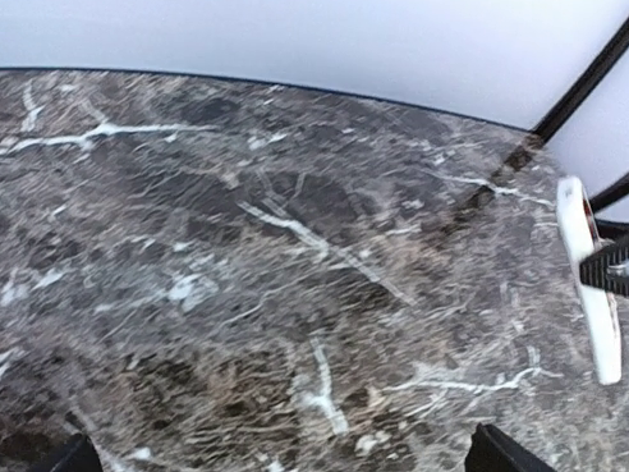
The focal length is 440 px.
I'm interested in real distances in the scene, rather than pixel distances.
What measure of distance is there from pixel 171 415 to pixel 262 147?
25.3 centimetres

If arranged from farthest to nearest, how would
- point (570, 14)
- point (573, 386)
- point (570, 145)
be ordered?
1. point (570, 145)
2. point (570, 14)
3. point (573, 386)

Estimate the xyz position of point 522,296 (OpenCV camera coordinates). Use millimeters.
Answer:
(226, 65, 438)

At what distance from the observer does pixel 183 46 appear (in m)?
0.428

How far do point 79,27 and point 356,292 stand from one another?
1.190 ft

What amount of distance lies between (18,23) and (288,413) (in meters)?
0.420

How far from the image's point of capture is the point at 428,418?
0.991 ft

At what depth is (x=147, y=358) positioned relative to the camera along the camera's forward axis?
244 mm

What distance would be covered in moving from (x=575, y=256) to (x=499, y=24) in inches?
18.88

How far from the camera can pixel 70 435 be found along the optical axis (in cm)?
19.7

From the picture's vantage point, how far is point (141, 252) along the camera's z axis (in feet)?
0.932

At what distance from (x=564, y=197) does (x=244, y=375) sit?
21.6cm

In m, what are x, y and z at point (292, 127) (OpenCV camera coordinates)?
(-0.022, -0.110, 0.436)

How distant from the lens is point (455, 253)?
1.408 feet

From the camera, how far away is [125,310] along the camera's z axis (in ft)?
0.839

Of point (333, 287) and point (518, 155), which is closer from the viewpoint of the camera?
point (333, 287)

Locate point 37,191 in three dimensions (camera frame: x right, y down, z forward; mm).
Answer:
(-200, -32, 273)

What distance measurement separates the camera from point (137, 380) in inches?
9.20

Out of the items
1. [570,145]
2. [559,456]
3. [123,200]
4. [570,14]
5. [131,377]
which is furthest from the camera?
[570,145]

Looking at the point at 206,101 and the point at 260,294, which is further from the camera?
the point at 206,101

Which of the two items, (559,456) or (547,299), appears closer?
(559,456)

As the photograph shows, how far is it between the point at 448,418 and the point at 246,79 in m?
0.421

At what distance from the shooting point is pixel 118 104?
0.356 meters
